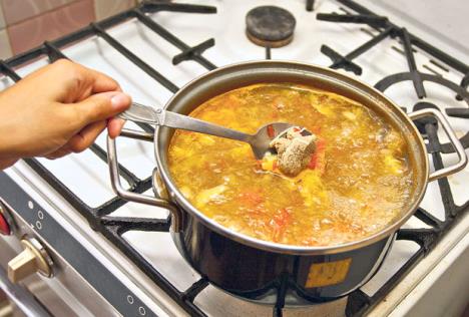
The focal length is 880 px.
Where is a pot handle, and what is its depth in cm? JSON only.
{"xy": [134, 195], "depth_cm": 74.9}
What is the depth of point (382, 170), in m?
0.834
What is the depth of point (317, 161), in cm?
83.1
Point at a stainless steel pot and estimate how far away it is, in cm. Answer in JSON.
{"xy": [270, 257], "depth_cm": 72.6}
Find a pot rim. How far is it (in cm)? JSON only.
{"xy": [295, 247], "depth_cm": 69.9}
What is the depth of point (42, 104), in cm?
75.3
